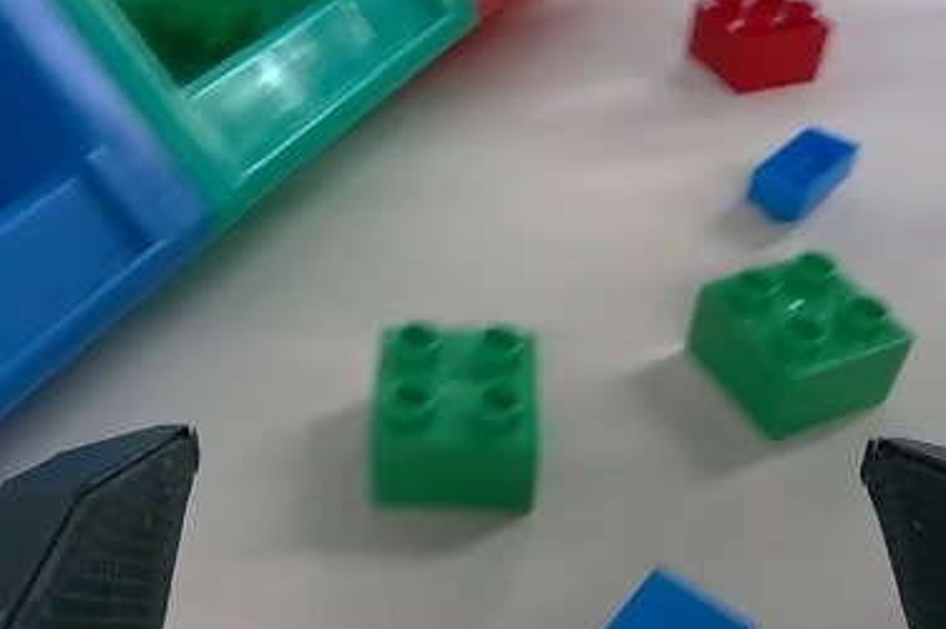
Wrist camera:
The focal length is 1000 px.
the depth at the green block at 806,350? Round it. 20 centimetres.
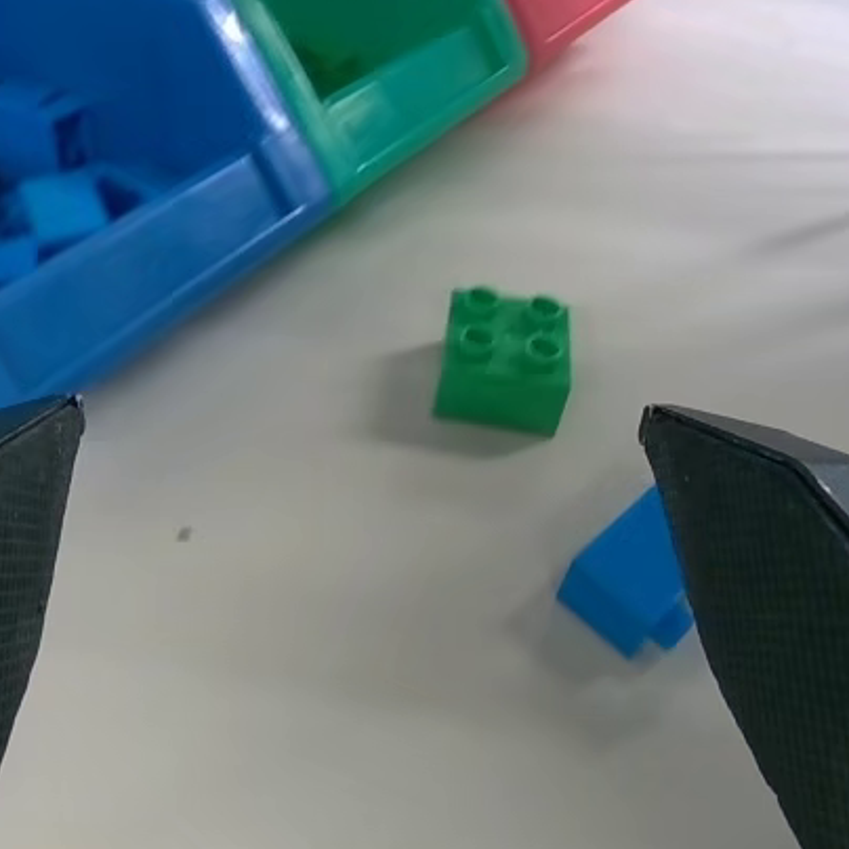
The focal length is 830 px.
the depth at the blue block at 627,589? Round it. 17 centimetres.
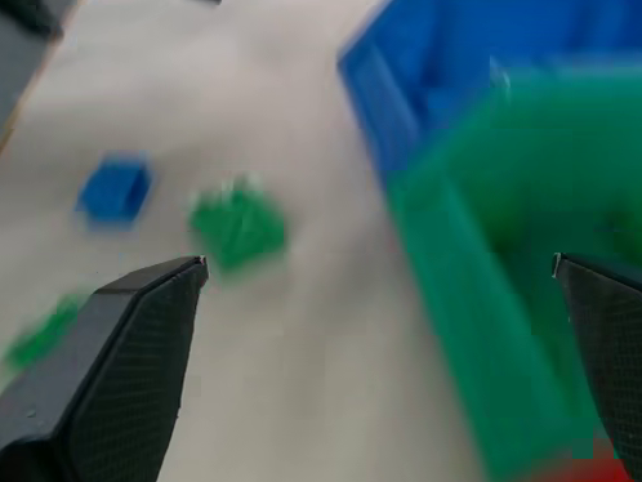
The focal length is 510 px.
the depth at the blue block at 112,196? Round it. 23 centimetres.
